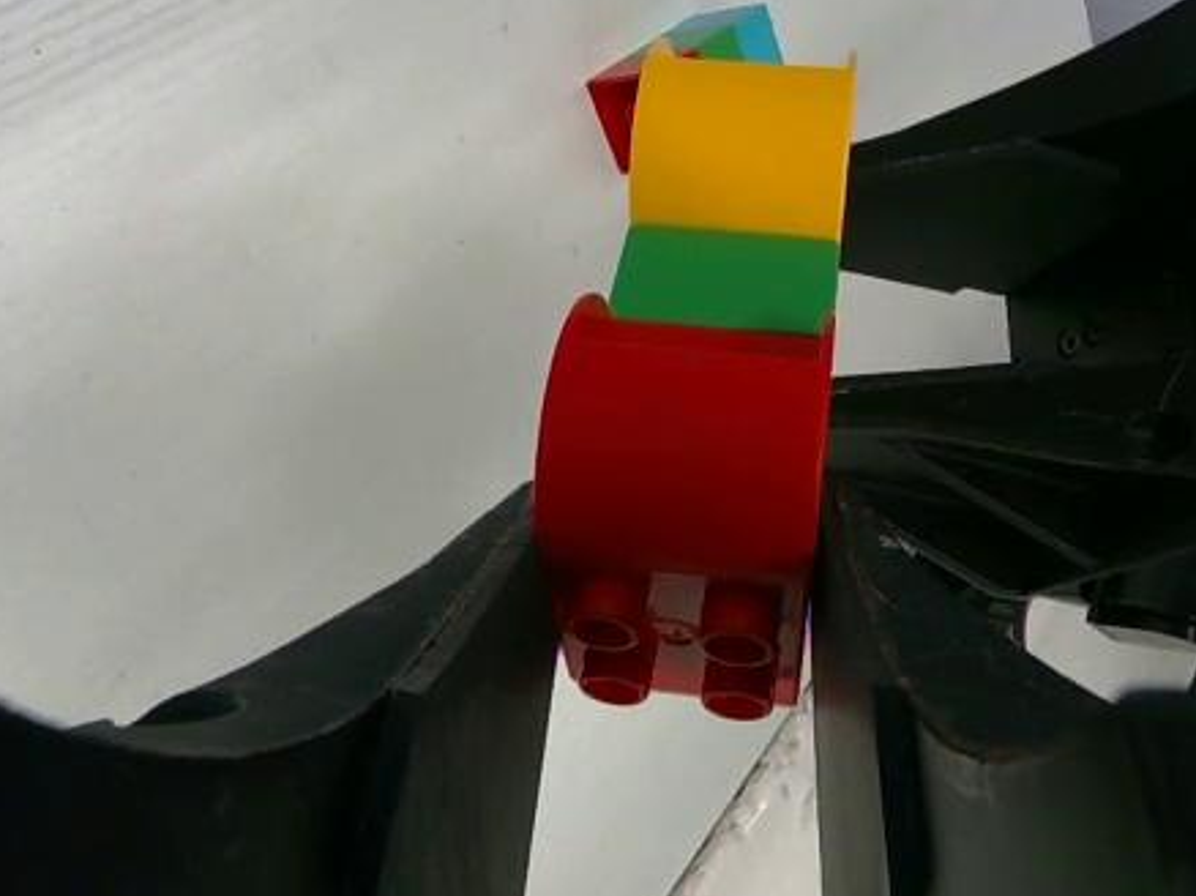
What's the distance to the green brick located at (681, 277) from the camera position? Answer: 5.9 in
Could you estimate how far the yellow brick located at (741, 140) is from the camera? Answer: 6.0 in
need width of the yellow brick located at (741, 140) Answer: 1.2 in
